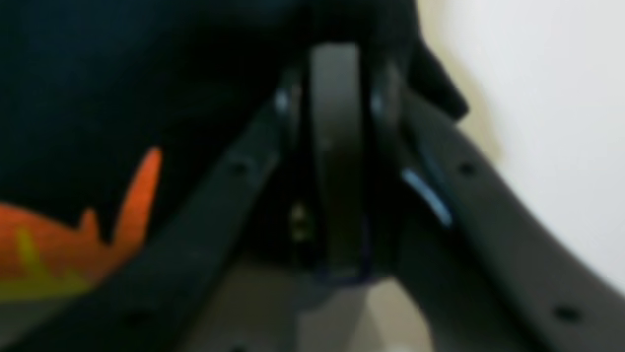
Which one is less deep in the scene, the point at (434, 4) or the point at (220, 15)?
The point at (220, 15)

distance from camera to the point at (44, 254)? Roughly is fine.
13 cm

is the point at (103, 232) closer than 23 cm to the camera
(Y/N)
Y

Calculate the distance from the point at (476, 45) to the point at (220, 15). Roughly is fine.
7 cm

From where this photo was taken, how far away is the point at (148, 180)? Roughly is fine.
12 cm

Find the real distance, not the image one, between the point at (249, 29) and the point at (148, 180). Roughly is fine.
4 cm

Does the gap between the lens and the point at (249, 29) exceed 23 cm? (Y/N)
N

How much distance lies between the point at (434, 4) and the point at (44, 254), point to point? Roughly is fine.
12 cm

